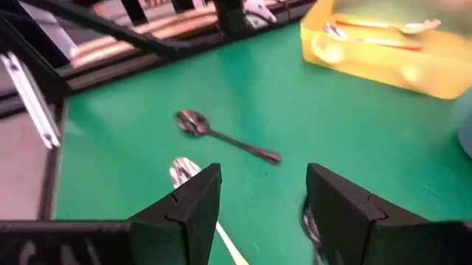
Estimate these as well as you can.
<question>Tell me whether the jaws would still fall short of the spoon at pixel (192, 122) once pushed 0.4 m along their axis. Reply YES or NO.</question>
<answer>NO.</answer>
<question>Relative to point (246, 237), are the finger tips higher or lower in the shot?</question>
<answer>Higher.</answer>
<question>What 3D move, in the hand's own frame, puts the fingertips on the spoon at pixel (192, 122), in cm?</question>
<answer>left: 7.9, down: 5.3, forward: 24.5</answer>
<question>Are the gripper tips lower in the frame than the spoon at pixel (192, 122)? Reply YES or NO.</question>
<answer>YES.</answer>
